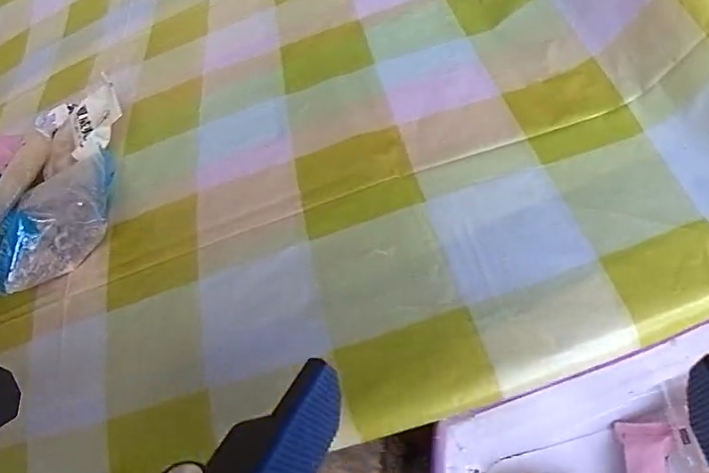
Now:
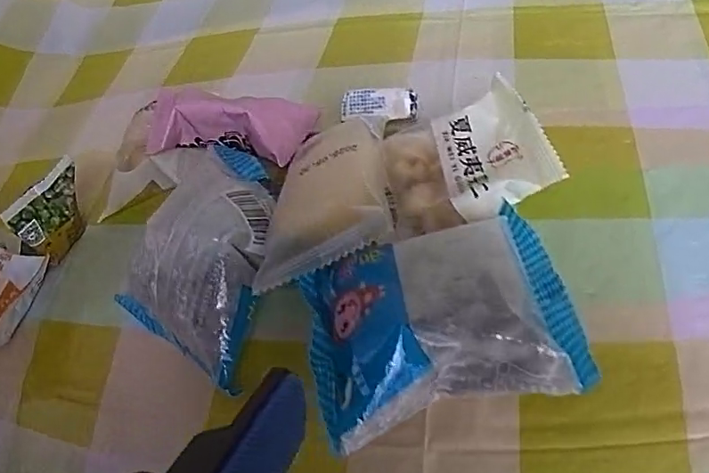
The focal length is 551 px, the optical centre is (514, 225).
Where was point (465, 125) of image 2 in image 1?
[84, 110]
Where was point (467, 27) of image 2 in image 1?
[121, 51]
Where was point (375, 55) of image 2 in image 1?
[67, 92]
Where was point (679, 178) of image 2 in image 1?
[223, 95]
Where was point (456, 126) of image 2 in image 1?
[79, 112]
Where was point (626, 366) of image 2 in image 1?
[167, 216]
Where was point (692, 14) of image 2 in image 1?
out of view
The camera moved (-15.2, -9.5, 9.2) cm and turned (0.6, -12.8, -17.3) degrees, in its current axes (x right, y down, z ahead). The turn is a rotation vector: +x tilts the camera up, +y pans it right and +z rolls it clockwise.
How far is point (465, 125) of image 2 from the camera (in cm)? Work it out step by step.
Same point in image 1: (84, 110)
Lens distortion: too large to triangulate
Depth by eye ~ 21.7 cm
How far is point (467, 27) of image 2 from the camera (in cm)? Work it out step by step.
Same point in image 1: (121, 51)
Lens distortion: too large to triangulate
Depth by eye ~ 31.2 cm
